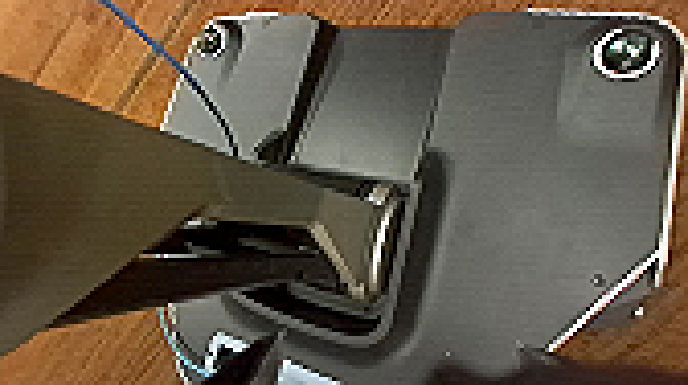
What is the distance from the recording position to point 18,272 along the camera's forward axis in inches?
4.47

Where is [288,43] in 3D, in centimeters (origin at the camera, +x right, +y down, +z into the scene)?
(-7.7, -21.2, 52.4)

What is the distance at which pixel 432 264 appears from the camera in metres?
0.379

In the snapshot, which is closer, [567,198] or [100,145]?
[100,145]

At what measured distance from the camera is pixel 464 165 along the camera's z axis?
395 mm

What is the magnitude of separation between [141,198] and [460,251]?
0.308 metres

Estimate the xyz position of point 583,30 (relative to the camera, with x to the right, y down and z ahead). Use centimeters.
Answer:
(25.3, -17.1, 38.8)

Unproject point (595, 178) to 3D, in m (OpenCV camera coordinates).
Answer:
(0.245, -0.014, 0.359)

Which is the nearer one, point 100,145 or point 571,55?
point 100,145

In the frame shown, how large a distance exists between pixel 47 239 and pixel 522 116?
0.406 meters

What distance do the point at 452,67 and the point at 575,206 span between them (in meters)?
0.197

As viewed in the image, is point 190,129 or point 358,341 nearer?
point 358,341

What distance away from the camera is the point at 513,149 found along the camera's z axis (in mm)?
387

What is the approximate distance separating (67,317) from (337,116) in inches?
16.33

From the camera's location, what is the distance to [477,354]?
1.161ft

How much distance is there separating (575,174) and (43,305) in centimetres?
41.3

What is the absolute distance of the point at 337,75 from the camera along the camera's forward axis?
1.732ft

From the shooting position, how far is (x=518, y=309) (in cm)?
35.4

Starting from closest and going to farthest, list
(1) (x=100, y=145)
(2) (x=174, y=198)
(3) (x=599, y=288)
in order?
(1) (x=100, y=145)
(2) (x=174, y=198)
(3) (x=599, y=288)

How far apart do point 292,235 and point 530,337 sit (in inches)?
9.64

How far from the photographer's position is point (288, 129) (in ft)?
1.634

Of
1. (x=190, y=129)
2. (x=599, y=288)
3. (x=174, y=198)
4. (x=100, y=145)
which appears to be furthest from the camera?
(x=190, y=129)

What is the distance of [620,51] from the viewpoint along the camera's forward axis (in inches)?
14.51
